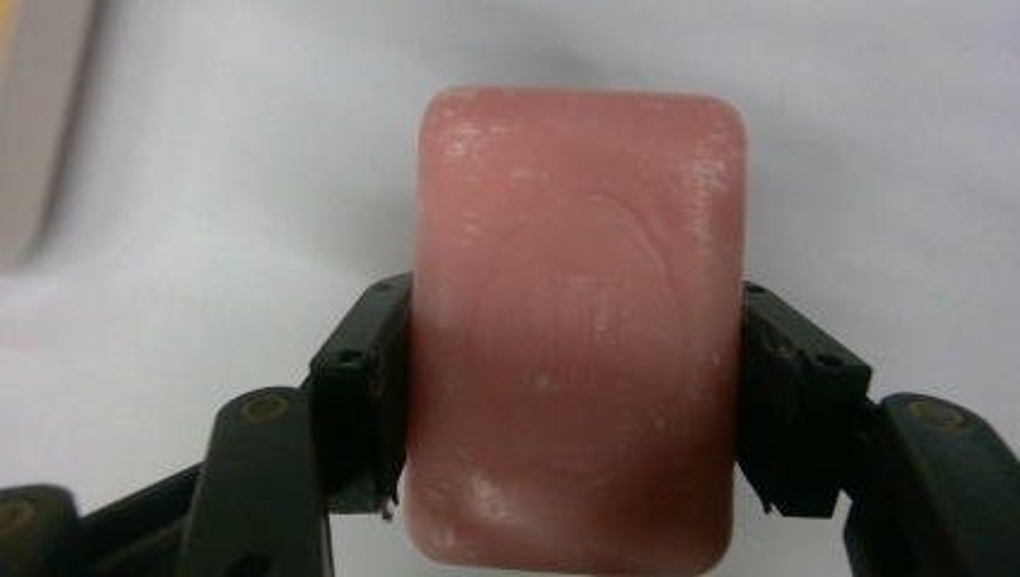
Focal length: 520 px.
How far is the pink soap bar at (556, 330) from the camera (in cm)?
8.3
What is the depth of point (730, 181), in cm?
8.1
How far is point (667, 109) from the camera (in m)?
0.082
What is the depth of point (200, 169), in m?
0.135
